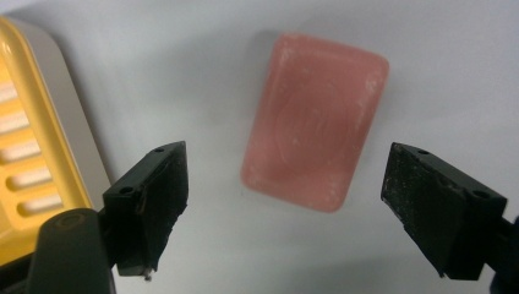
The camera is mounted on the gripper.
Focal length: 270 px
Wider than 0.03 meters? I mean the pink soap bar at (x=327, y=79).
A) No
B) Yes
B
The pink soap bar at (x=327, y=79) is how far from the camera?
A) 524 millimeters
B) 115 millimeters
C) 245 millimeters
B
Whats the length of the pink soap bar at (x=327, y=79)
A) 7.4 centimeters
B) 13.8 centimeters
A
